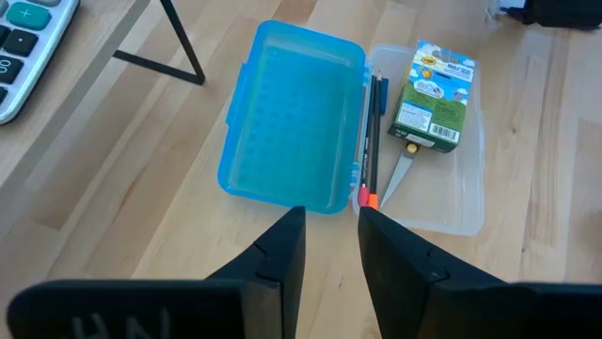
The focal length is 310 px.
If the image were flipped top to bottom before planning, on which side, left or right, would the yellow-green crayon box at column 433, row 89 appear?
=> right
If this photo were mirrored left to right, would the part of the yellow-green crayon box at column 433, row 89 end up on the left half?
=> yes
